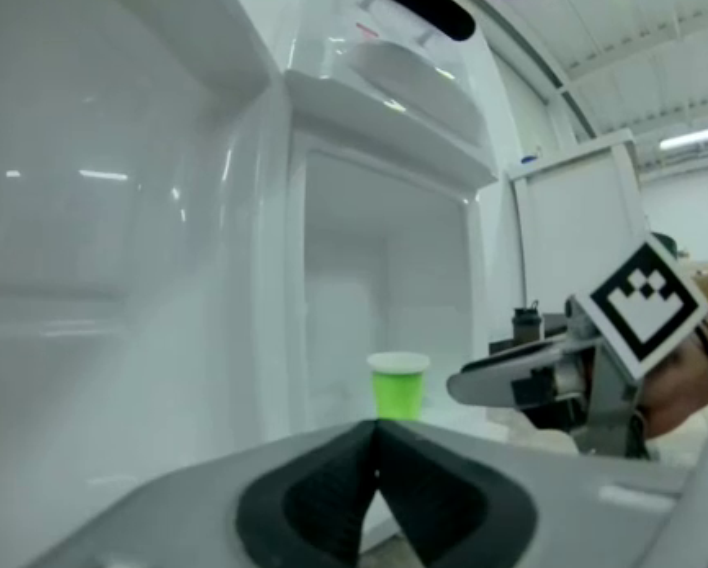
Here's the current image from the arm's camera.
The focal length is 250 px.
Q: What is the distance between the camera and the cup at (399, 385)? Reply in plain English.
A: The cup at (399, 385) has a depth from the camera of 249 mm.
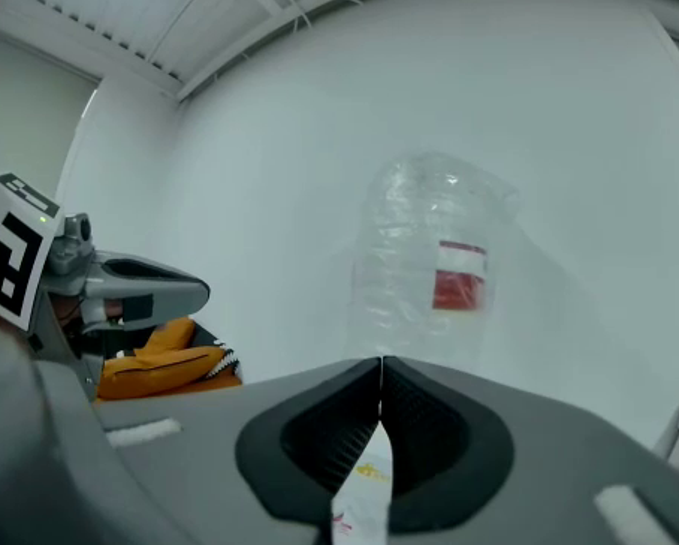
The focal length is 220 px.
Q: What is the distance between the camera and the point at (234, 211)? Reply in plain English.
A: The point at (234, 211) has a depth from the camera of 1169 mm.
